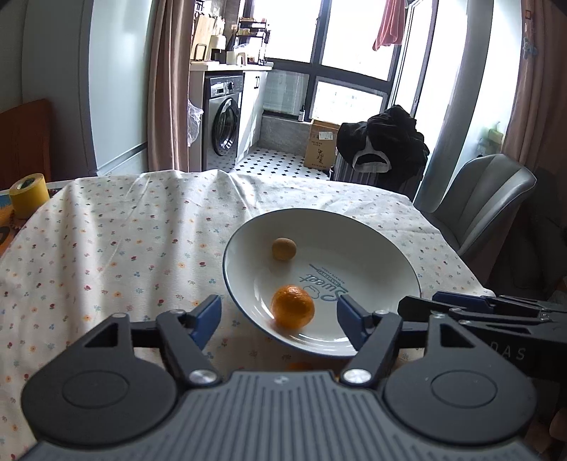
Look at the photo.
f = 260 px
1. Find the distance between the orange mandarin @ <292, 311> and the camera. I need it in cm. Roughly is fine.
21 centimetres.
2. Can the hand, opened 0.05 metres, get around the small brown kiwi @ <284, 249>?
Yep.
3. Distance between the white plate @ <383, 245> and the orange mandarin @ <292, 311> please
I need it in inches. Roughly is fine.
6 inches.
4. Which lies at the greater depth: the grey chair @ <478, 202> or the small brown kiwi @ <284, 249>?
The grey chair.
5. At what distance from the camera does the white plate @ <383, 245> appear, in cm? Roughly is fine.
31 centimetres.
